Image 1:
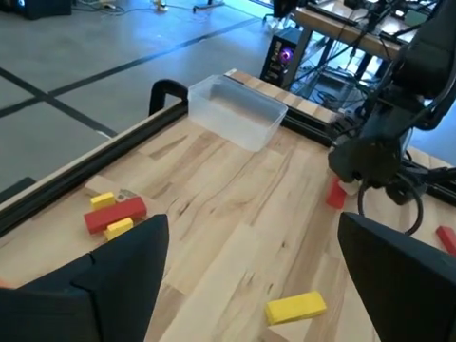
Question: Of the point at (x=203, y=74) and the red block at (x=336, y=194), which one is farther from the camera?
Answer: The point at (x=203, y=74).

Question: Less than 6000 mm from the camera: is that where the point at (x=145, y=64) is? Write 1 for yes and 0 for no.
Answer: 1

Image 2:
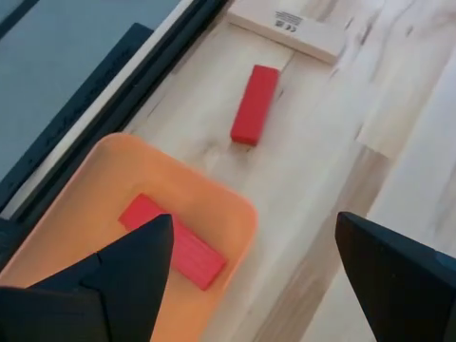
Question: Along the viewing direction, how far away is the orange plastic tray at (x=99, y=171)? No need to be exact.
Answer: Approx. 227 mm.

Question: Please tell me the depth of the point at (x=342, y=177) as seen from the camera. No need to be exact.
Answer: Approx. 266 mm.

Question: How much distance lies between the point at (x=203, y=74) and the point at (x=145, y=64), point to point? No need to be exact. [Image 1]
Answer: Approx. 531 mm.

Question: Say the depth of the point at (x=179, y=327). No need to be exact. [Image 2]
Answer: Approx. 234 mm.

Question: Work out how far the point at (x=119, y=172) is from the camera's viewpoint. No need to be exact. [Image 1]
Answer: Approx. 490 mm.

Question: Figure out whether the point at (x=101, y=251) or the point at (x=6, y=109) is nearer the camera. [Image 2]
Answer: The point at (x=101, y=251).

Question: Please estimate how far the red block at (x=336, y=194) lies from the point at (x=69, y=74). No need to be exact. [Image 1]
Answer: Approx. 2408 mm.

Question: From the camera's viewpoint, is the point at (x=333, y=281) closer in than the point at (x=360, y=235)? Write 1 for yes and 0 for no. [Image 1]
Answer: 0

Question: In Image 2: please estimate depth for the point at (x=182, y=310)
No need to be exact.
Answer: Approx. 237 mm.

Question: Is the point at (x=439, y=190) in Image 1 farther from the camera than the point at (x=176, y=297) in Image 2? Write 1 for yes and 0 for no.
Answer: 1

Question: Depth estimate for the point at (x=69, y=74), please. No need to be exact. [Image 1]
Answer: Approx. 2341 mm.

